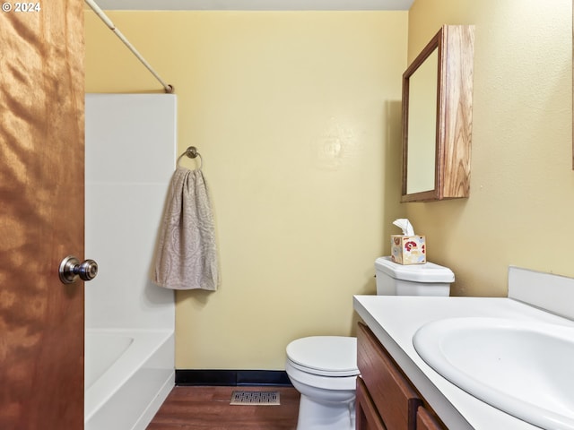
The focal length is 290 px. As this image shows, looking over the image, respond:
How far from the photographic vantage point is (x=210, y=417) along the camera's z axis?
1.46m

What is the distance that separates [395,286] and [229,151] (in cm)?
117

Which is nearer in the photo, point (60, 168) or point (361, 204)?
point (60, 168)

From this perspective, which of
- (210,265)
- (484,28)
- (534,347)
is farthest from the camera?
(210,265)

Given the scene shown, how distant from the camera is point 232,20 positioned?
169 centimetres

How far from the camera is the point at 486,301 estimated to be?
841mm

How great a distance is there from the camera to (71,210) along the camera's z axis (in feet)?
2.30

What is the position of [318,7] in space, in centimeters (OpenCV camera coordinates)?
(18, -121, 166)

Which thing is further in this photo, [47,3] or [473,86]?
[473,86]

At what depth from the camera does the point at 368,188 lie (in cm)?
171

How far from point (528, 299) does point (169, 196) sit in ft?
5.35

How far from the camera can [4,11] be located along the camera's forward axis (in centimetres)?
53

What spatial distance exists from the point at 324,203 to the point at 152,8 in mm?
1535

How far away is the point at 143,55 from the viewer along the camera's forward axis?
1.72 metres

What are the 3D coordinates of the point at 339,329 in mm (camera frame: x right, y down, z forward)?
(314, 684, 1714)

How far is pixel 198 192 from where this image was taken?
1621mm

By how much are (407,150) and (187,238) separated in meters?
1.27

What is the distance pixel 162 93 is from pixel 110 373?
4.87ft

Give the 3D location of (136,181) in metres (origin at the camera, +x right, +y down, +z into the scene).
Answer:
(-0.88, -0.20, 1.68)

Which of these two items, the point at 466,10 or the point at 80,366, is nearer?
the point at 80,366

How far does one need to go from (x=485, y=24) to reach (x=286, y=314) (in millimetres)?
1623

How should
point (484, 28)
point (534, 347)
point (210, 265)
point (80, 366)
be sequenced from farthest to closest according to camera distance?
1. point (210, 265)
2. point (484, 28)
3. point (80, 366)
4. point (534, 347)

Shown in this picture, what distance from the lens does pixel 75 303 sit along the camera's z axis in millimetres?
712
